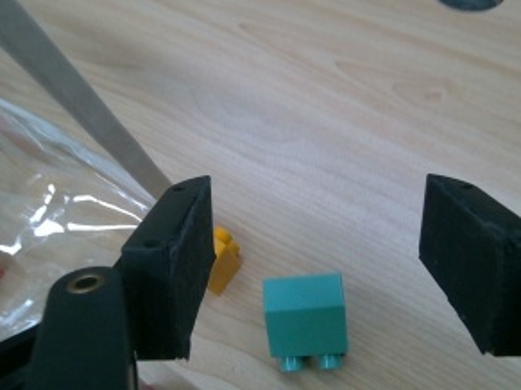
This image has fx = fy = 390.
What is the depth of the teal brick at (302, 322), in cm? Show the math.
Physical span: about 3.1 cm
Edge pixels: (265, 326), (345, 319)
Span in pixels = sqrt((345 - 265)^2 + (326 - 319)^2) = 80 px
Depth = focal length * physical span / span in pixels = 390 * 3.1 / 80 = 15.1 cm
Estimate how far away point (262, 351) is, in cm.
17.3
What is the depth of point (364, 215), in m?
0.20
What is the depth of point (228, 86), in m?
0.24
